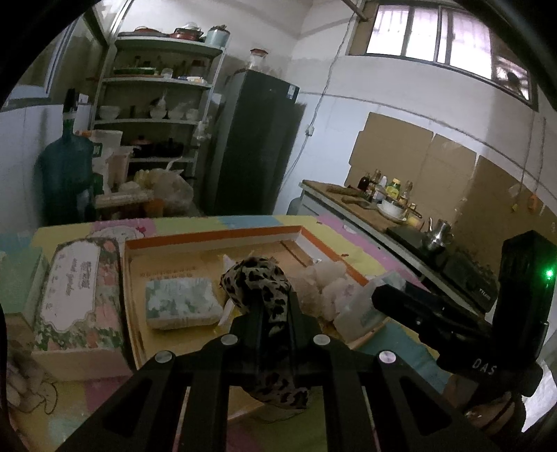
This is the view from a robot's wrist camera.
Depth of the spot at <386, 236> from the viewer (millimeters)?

848 mm.

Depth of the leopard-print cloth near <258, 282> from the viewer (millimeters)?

112 mm.

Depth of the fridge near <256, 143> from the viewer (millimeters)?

1748 mm.

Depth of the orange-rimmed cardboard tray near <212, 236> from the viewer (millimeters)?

295 mm.

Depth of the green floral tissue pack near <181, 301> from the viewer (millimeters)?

181 mm.

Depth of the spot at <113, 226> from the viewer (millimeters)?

283 mm.

